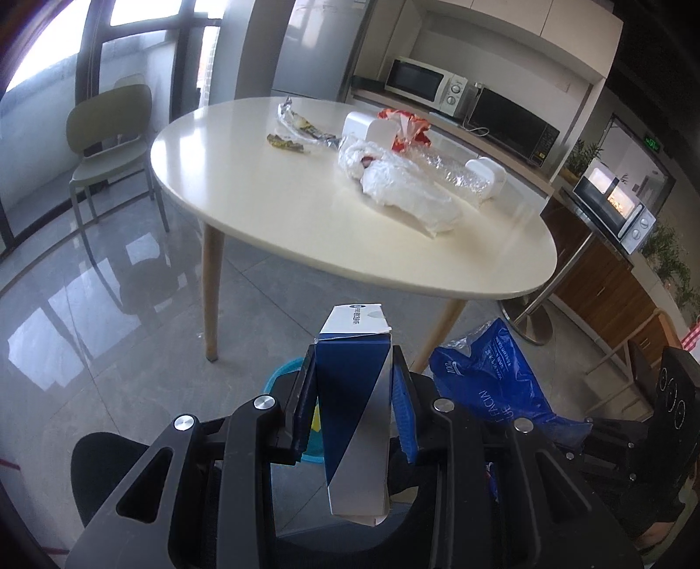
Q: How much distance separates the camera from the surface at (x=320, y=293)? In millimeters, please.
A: 1110 millimeters
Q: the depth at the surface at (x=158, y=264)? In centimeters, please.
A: 95.9 centimeters
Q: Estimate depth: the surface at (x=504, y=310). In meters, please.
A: 1.338 meters
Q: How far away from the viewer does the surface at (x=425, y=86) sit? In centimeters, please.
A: 108.5 centimeters
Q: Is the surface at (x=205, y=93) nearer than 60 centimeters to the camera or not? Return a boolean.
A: False
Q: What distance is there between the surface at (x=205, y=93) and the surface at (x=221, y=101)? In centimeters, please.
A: 27.7 centimeters
